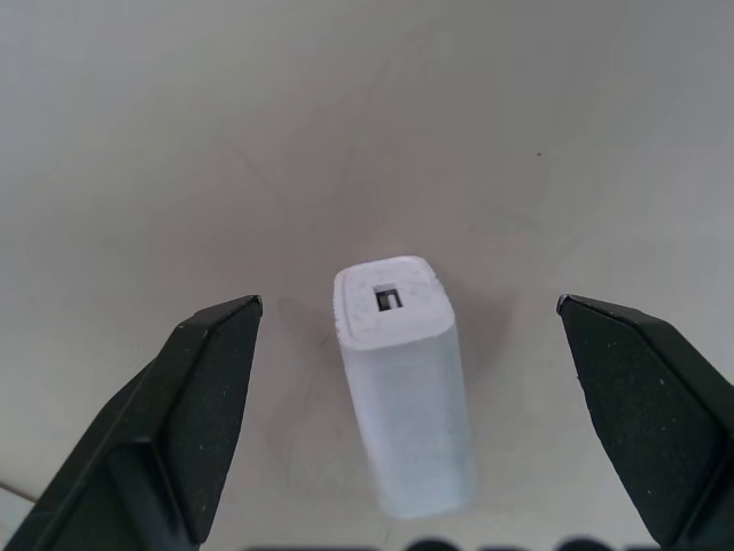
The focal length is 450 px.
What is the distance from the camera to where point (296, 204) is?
0.357 feet

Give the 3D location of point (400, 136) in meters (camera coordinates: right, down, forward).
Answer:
(0.008, -0.032, 0.104)

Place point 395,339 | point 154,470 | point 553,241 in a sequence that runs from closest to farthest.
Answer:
point 154,470, point 395,339, point 553,241

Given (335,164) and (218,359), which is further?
(335,164)

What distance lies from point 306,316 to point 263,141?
1.79 inches

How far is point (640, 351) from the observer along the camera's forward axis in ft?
0.242

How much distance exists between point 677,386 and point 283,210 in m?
0.085

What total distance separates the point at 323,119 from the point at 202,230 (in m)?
0.039

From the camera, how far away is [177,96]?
0.097 metres

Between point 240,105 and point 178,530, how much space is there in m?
0.082

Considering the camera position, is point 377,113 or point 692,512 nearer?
point 692,512

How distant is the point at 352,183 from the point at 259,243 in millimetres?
27

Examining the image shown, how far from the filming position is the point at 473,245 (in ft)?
0.381

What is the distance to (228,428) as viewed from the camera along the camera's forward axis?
8.2 centimetres

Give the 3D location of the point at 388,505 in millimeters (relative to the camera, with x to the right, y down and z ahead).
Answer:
(5, 53, 104)

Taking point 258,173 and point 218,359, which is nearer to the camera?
point 218,359

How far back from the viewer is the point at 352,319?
3.68 inches

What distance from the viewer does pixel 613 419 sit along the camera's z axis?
83mm

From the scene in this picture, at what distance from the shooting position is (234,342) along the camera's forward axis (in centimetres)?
8.6

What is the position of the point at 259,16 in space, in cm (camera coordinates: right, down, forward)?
(-2.1, -5.3, 9.2)

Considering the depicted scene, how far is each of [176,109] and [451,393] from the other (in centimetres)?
8.4

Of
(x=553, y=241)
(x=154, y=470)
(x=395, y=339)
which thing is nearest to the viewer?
(x=154, y=470)

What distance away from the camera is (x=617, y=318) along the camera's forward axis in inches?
3.20
